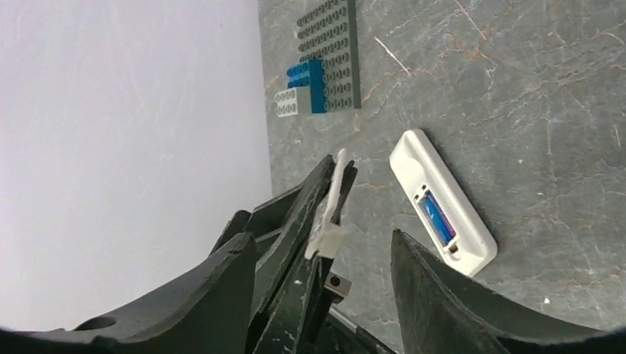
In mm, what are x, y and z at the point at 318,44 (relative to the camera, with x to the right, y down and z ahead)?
(8, -159, 521)

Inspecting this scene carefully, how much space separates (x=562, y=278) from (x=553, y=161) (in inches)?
3.00

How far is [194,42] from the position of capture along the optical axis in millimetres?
757

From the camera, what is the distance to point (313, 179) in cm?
17.8

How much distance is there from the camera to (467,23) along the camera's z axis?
1.059 ft

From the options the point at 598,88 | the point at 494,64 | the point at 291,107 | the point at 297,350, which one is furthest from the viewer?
the point at 291,107

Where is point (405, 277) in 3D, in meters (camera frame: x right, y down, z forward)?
(0.025, 0.027, 0.113)

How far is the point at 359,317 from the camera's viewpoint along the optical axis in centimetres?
52.1

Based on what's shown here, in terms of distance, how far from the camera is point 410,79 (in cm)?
38.8

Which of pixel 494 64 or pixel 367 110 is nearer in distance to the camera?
pixel 494 64

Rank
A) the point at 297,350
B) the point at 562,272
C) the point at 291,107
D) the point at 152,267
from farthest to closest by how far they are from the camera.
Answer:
the point at 152,267 → the point at 291,107 → the point at 562,272 → the point at 297,350

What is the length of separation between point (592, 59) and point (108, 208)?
70.9cm

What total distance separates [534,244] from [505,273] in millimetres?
38

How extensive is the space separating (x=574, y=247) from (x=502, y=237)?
5.7cm

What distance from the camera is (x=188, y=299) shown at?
0.087 metres

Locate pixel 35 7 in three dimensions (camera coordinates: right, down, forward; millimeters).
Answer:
(-415, -254, 659)

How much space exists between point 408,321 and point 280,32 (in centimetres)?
60.4

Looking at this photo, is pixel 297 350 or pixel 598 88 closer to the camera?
pixel 297 350

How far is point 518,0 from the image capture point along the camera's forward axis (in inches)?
11.08

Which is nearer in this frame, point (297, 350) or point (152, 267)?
point (297, 350)

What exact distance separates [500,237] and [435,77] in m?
0.141

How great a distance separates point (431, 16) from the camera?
35.6 cm

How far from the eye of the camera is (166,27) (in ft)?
2.417
